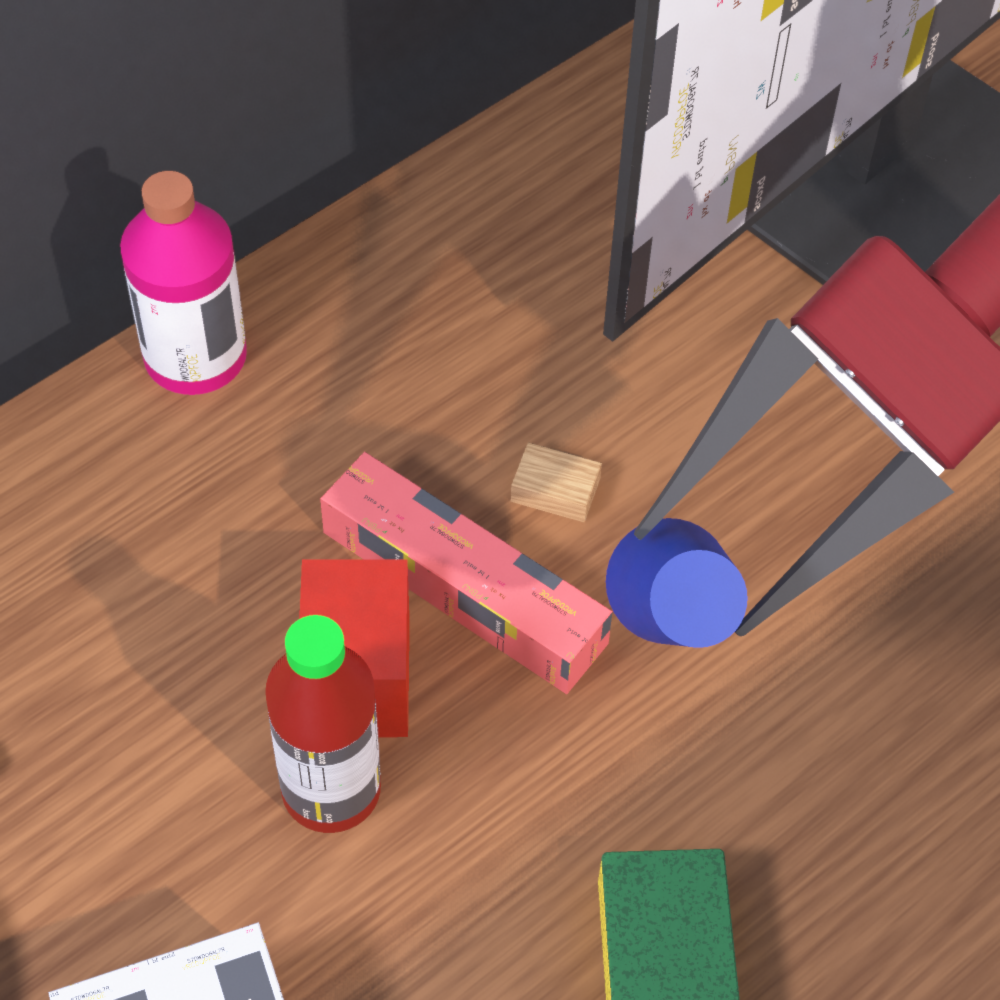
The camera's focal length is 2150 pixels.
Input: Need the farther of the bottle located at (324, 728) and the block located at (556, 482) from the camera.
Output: the block
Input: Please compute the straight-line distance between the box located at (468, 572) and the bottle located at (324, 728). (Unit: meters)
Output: around 0.19 metres
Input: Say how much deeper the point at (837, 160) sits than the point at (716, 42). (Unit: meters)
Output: around 0.35 metres
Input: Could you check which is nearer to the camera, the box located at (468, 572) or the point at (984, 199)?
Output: the box located at (468, 572)
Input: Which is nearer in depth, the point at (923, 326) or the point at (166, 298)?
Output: the point at (923, 326)
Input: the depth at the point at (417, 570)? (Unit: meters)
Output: around 1.29 metres
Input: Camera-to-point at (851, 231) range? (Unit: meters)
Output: around 1.46 metres
